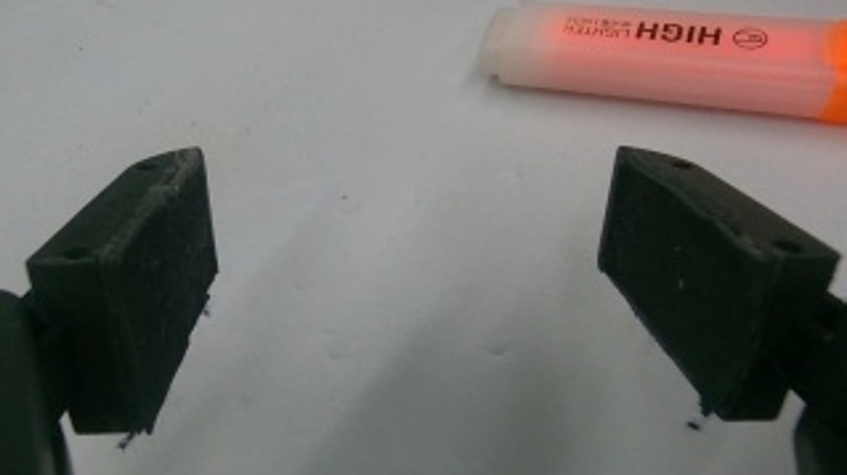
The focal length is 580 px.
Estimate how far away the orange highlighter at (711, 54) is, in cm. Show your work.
Actual span: about 2.3 cm
Edges: (709, 107), (713, 14)
Apparent span = sqrt((713 - 709)^2 + (107 - 14)^2) = 93 px
Depth = focal length * actual span / apparent span = 580 * 2.3 / 93 = 14.3 cm
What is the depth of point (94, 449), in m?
0.133
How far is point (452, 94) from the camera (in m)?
0.168
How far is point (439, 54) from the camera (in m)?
0.179
